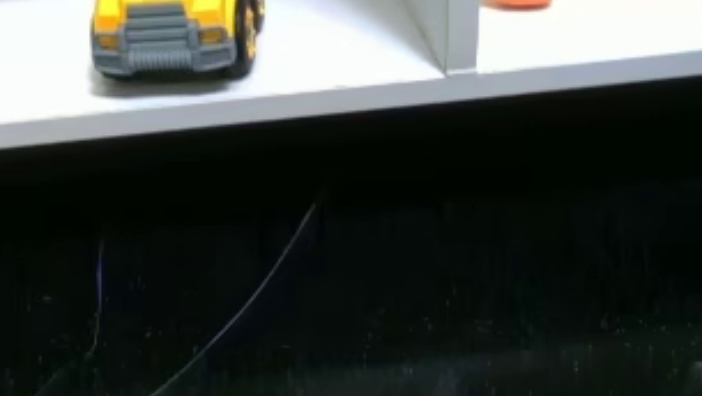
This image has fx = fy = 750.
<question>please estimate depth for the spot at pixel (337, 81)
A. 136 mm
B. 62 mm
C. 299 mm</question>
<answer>C.</answer>
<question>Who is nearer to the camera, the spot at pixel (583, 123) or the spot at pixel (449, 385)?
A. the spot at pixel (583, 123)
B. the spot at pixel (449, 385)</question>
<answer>B.</answer>
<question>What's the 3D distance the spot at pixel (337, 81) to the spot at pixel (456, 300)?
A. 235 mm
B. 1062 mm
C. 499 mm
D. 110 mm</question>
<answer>D.</answer>
